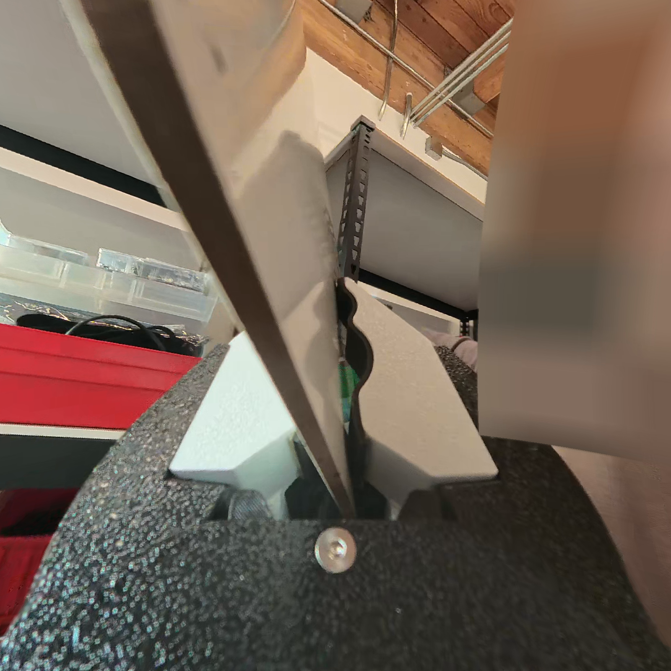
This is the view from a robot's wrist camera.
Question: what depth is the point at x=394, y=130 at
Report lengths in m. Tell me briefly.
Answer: Approximately 1.85 metres.

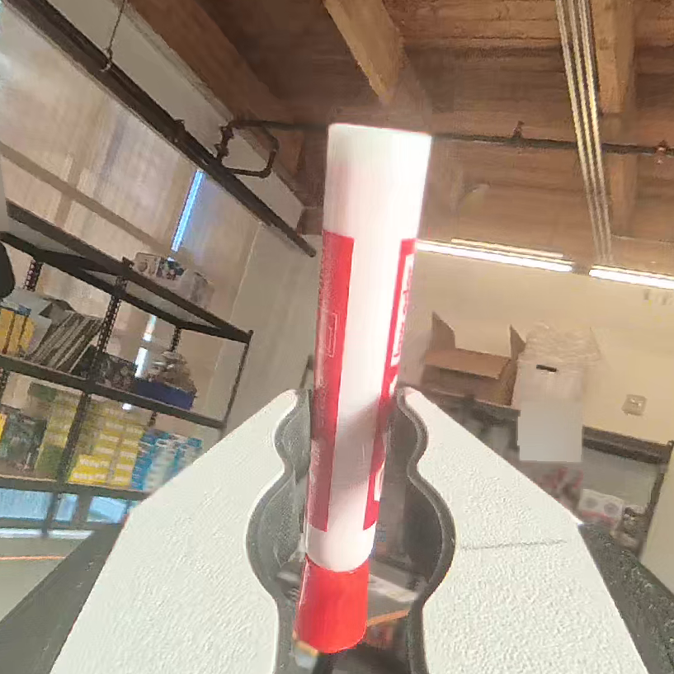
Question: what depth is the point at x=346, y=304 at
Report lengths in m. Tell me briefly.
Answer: Approximately 0.13 metres.

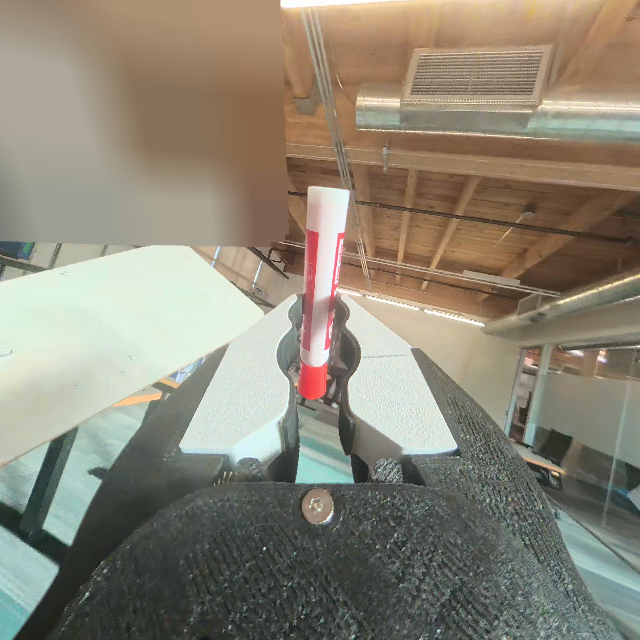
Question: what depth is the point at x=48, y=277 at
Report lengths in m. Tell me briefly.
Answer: Approximately 0.34 metres.

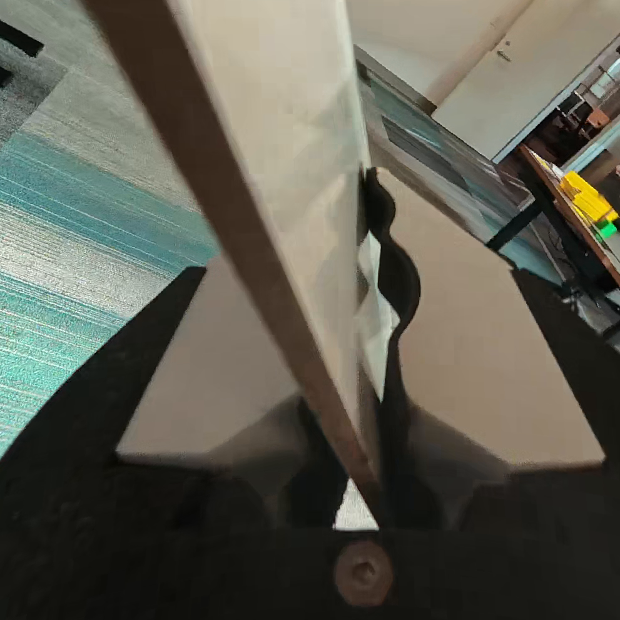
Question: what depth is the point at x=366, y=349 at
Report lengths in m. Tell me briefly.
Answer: Approximately 0.10 metres.

